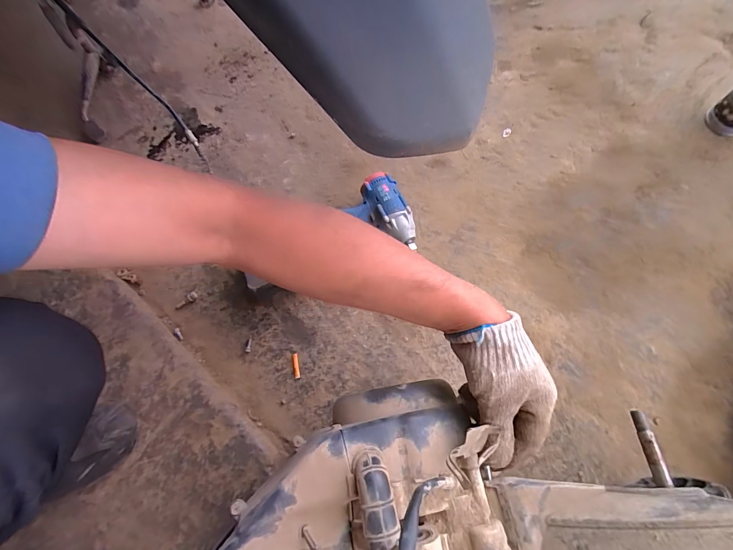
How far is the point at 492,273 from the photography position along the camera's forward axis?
0.571m

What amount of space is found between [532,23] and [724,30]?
0.387 m

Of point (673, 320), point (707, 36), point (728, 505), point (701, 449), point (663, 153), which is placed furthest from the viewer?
point (707, 36)

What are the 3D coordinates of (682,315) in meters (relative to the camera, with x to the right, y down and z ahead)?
(0.486, 0.062, 0.535)

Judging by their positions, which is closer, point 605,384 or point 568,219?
point 605,384

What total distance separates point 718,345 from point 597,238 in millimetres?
225

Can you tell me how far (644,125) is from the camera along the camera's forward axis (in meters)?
0.655

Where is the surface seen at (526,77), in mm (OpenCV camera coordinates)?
(325, -402, 708)

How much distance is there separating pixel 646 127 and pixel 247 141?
76.1cm

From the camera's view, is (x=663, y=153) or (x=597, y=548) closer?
(x=597, y=548)

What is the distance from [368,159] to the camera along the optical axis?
2.141ft

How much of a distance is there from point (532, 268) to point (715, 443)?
332 mm

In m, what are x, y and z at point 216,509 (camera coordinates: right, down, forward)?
(-0.204, 0.318, 0.472)

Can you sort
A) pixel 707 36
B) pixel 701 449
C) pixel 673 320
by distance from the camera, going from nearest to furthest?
pixel 701 449, pixel 673 320, pixel 707 36

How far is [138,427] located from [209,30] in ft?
2.838

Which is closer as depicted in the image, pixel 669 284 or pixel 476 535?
pixel 476 535

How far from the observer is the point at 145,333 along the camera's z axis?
1.853 ft

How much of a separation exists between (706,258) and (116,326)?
96.9 centimetres

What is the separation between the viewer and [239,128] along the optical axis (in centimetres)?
70.0

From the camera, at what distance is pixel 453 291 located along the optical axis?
12.26 inches

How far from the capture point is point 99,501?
0.485 metres

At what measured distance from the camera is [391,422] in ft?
1.066

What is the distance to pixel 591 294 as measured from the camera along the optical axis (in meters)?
0.554
